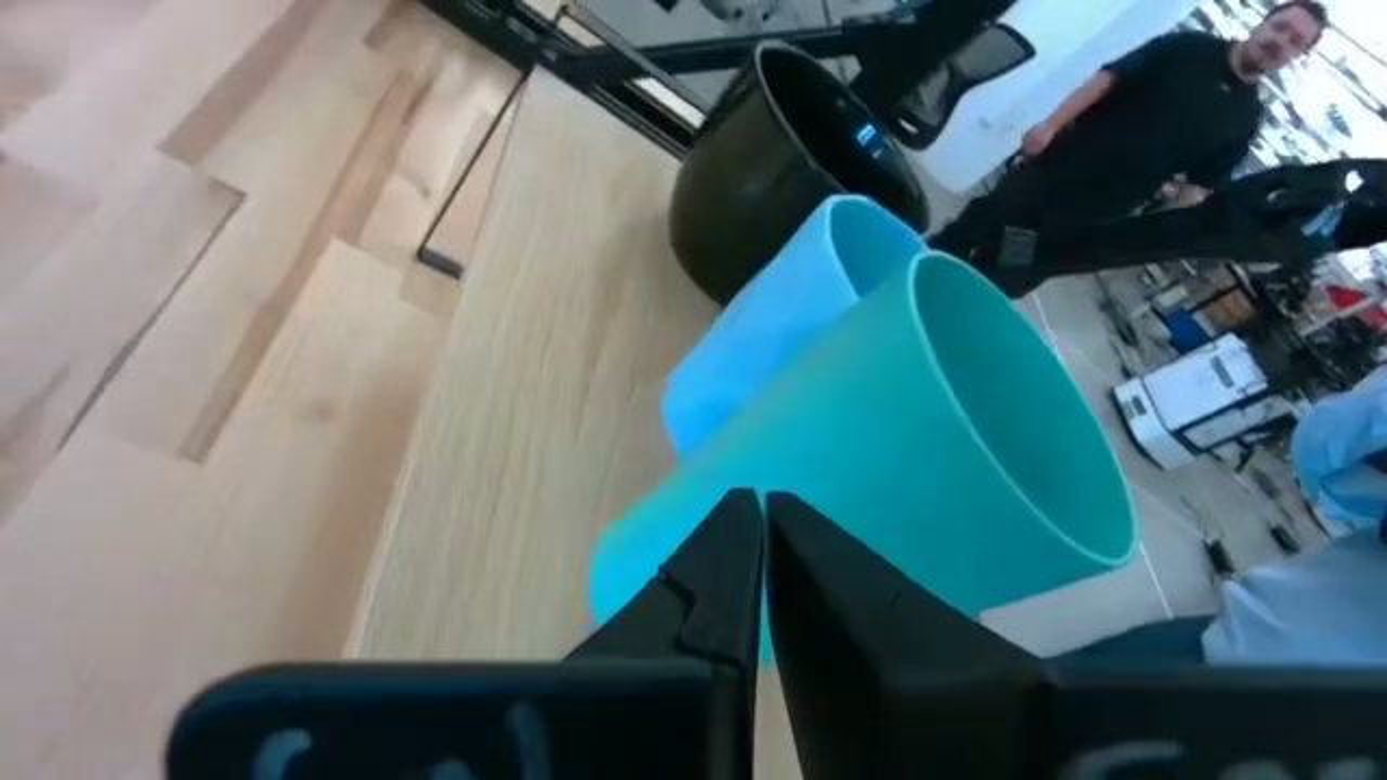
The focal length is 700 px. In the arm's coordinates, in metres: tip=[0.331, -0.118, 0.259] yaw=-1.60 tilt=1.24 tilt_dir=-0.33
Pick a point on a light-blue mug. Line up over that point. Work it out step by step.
Light-blue mug: pixel (772, 326)
Spot straight below the gripper: below the image
Gap right in the image ≈ 0.042 m
Gap up in the image ≈ 0.107 m
Image right, in the arm's axes = (cos(yaw), sin(yaw)) = (cos(-1.60), sin(-1.60)) = (-0.029, -1.000)
Image up, in the arm's axes = (-sin(yaw), cos(yaw)) = (1.000, -0.029)
Move = gap right × image right + gap up × image up = 0.042 × (-0.029, -1.000) + 0.107 × (1.000, -0.029) = (0.106, -0.045) m
Goal = tip + move = (0.331, -0.118) + (0.106, -0.045) = (0.437, -0.163) m
Distance to move = √(0.106² + (-0.045)²) = 0.115 m
Already lined up (within 0.02 m)? 0.115 ≥ 0.02, so no
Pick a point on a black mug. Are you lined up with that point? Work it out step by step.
Black mug: pixel (746, 185)
Spot straight below the gripper: below the image
Gap right in the image ≈ 0.042 m
Gap up in the image ≈ 0.202 m
Image right, in the arm's axes = (cos(yaw), sin(yaw)) = (cos(-1.60), sin(-1.60)) = (-0.029, -1.000)
Image up, in the arm's axes = (-sin(yaw), cos(yaw)) = (1.000, -0.029)
Move = gap right × image right + gap up × image up = 0.042 × (-0.029, -1.000) + 0.202 × (1.000, -0.029) = (0.201, -0.048) m
Goal = tip + move = (0.331, -0.118) + (0.201, -0.048) = (0.532, -0.166) m
Distance to move = √(0.201² + (-0.048)²) = 0.207 m
Lined up (within 0.02 m)? 0.207 ≥ 0.02, so no
